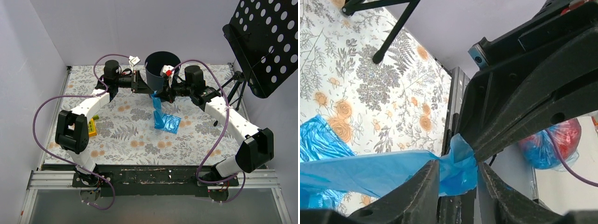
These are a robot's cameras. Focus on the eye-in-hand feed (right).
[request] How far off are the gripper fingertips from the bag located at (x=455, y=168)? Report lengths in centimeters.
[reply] 1.2 centimeters in a straight line.
